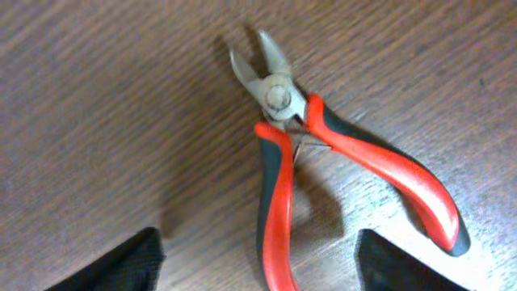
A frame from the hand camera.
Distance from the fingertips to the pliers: 5.4 centimetres.
